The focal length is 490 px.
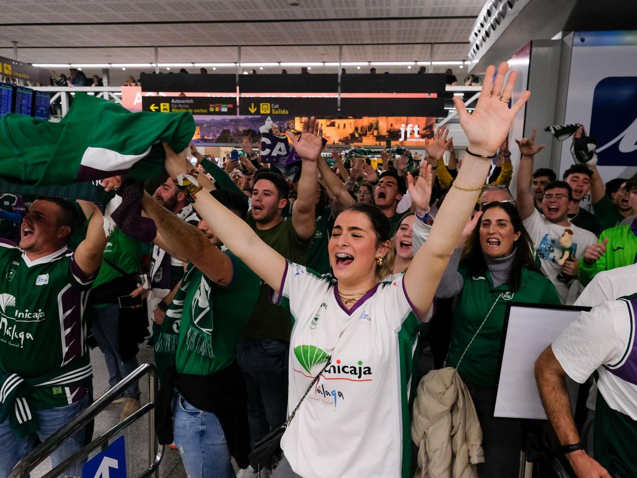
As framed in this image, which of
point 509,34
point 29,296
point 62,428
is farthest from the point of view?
point 509,34

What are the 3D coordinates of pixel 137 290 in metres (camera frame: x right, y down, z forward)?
(-1.22, 0.35, 3.33)

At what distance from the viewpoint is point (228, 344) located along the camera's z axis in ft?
6.44

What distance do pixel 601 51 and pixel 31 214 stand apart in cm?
500

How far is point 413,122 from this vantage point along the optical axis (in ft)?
26.5

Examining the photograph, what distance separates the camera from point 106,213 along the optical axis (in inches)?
77.6

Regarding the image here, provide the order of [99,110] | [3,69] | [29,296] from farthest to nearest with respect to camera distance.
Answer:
[3,69]
[29,296]
[99,110]

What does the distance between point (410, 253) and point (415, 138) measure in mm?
5875

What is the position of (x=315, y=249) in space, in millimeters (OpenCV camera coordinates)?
(-18, 70, 3202)

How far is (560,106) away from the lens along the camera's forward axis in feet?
16.3

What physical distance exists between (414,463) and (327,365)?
1470mm

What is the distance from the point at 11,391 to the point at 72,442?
1.23ft

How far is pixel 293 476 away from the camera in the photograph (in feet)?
5.17

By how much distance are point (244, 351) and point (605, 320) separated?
1.79 meters

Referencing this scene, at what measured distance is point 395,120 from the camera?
808 cm

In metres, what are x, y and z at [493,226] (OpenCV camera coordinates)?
(0.83, -0.06, 2.32)

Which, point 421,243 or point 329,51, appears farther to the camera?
point 329,51

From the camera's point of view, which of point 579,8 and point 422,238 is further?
point 579,8

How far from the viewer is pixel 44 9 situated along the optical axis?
807cm

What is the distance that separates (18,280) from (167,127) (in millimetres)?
1395

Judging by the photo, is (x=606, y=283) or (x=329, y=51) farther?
(x=329, y=51)

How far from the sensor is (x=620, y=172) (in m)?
4.84

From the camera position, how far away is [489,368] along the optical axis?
2125 mm
